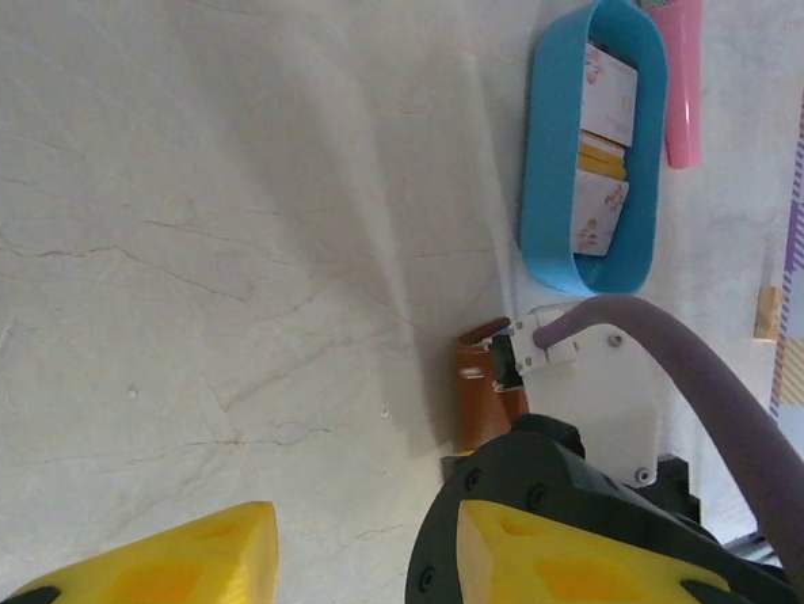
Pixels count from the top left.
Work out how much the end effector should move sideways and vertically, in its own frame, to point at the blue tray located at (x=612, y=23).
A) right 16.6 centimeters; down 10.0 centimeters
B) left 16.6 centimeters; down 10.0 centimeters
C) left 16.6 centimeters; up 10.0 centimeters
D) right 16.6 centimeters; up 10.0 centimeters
D)
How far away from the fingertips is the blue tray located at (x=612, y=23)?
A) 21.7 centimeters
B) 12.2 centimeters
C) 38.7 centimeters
C)
